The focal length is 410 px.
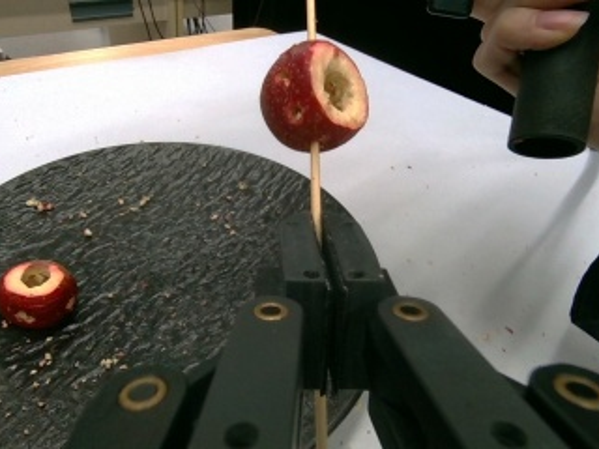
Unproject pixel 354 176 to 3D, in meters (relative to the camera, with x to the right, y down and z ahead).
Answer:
(0.041, -0.036, 0.307)

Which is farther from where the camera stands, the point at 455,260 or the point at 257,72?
the point at 257,72

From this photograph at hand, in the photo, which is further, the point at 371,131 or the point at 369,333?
the point at 371,131

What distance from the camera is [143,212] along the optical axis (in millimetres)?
225

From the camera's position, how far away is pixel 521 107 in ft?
0.477

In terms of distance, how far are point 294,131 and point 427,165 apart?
0.873ft

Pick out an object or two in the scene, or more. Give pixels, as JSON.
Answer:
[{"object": "wooden skewer", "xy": [313, 191]}]

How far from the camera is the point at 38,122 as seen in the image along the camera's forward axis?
0.298 meters

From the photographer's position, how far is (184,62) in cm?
42.7

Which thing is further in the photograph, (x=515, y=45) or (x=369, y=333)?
(x=515, y=45)

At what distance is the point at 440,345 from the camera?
0.063m

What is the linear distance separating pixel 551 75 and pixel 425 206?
15.6cm

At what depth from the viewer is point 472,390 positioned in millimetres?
54

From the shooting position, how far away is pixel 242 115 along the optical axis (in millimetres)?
355

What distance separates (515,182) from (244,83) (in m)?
0.263

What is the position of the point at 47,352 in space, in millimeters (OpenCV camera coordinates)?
(-99, 51, 154)

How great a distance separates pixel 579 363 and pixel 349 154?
0.202 metres

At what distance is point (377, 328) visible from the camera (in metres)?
0.071
